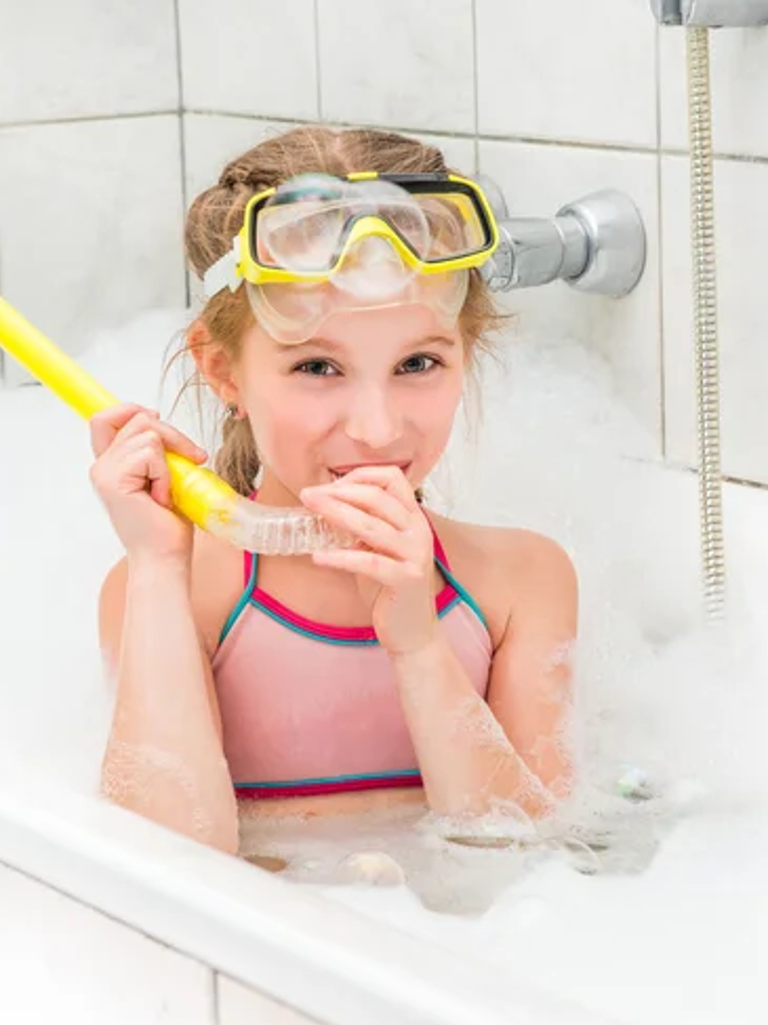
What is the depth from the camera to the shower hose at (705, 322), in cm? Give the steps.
Opposite edges: (698, 26), (713, 614)
True span across the line of sight: about 34.9 cm
Span in the image = sqrt((713 - 698)^2 + (614 - 26)^2) = 588 px
Focal length: about 3210 px
Distance from the camera = focal length * true span / span in the image = 3210 * 34.9 / 588 = 190.5 cm
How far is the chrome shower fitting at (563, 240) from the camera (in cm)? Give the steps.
Opposite edges: (481, 269), (644, 268)
True span across the line of sight: about 10.4 cm
Span in the image = sqrt((644 - 481)^2 + (269 - 268)^2) = 163 px
Distance from the camera = focal length * true span / span in the image = 3210 * 10.4 / 163 = 204.8 cm
